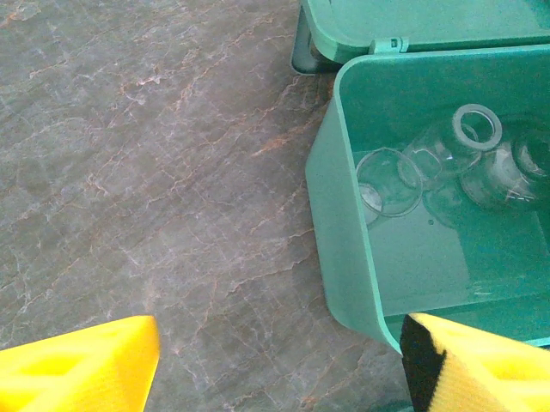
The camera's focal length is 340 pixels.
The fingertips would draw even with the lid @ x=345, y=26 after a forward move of 15.8 centimetres.
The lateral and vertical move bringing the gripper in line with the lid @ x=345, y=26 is 4.1 centimetres right and 8.2 centimetres up.
